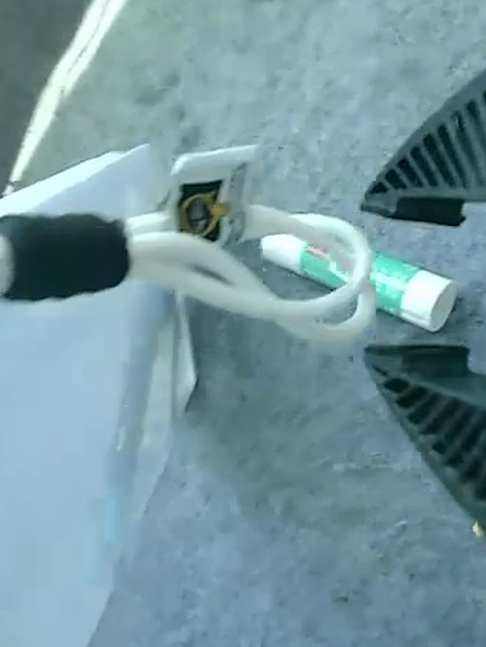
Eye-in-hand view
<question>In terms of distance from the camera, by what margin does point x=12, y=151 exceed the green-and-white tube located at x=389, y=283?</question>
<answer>Roughly 18.6cm</answer>
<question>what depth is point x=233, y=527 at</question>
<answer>Roughly 30.9cm</answer>
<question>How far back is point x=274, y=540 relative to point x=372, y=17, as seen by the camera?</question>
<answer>Roughly 5.0cm</answer>
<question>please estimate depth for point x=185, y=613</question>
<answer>Roughly 33.5cm</answer>
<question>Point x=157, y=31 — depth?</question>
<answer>Roughly 32.1cm</answer>
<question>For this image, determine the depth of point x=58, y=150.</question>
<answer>Roughly 38.2cm</answer>
